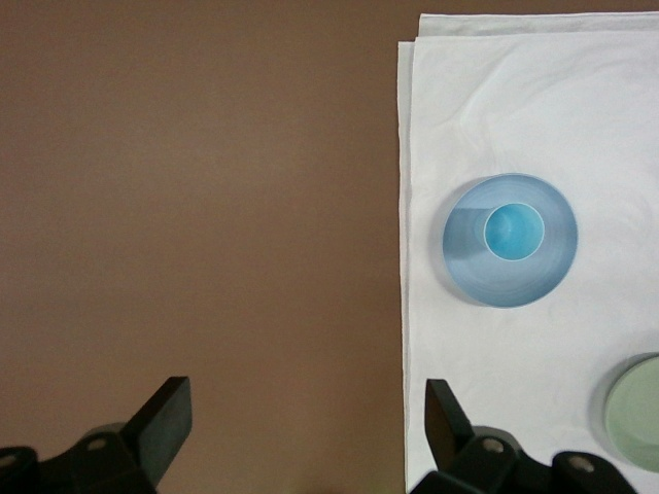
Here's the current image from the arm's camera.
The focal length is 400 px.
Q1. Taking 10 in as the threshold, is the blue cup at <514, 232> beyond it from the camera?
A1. Yep.

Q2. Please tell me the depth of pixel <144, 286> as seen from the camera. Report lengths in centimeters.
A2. 63.1 cm.

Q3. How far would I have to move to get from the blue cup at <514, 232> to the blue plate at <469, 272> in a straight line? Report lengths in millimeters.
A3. 87 mm.

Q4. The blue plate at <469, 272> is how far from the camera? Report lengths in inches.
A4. 23.5 in.

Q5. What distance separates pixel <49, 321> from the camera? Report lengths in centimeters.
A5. 64.4 cm.

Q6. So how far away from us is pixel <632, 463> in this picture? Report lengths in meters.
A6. 0.625 m.

